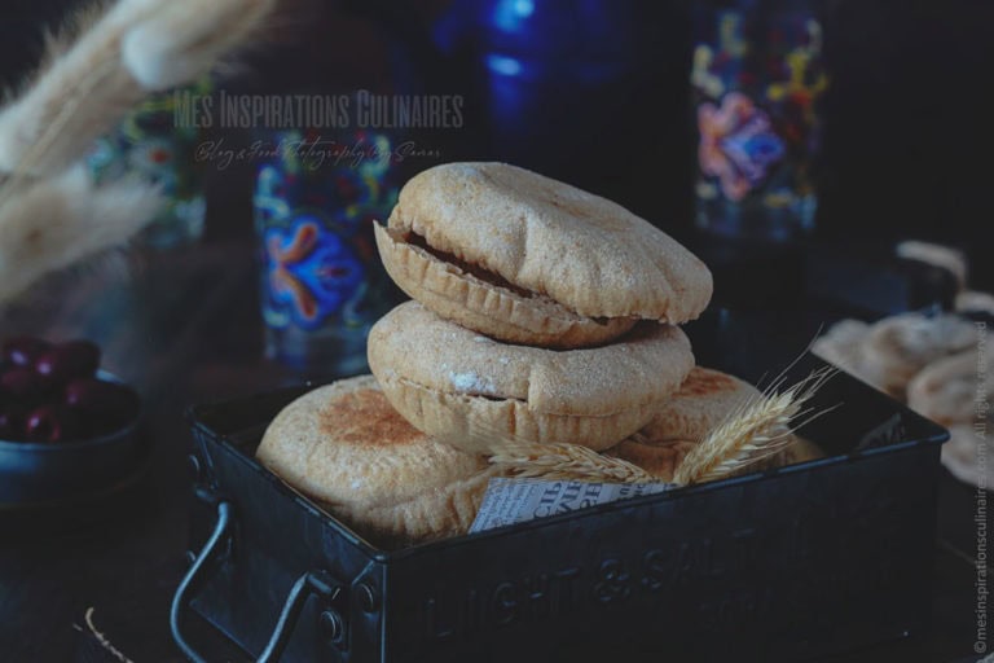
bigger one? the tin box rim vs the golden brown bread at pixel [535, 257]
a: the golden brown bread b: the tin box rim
b
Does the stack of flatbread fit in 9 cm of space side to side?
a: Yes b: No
b
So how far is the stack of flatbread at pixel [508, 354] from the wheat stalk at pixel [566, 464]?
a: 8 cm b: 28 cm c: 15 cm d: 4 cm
d
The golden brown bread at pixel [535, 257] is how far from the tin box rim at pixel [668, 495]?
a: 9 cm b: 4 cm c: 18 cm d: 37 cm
a
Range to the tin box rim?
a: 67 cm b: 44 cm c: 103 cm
a
